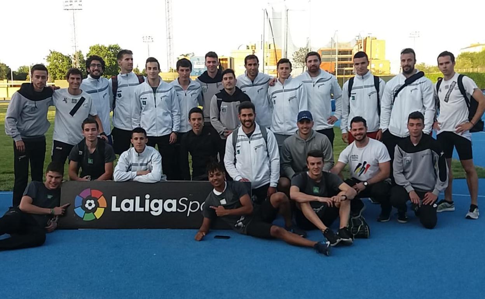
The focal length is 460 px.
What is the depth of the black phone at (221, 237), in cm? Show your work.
Edge pixels: (214, 236), (230, 237)
Physical size across the line of sight ≈ 19.1 cm
Size in pixels = √((230 - 214)² + (237 - 236)²) = 16 px
Distance = focal length × physical size / size in pixels = 460 × 19.1 / 16 = 549.1 cm
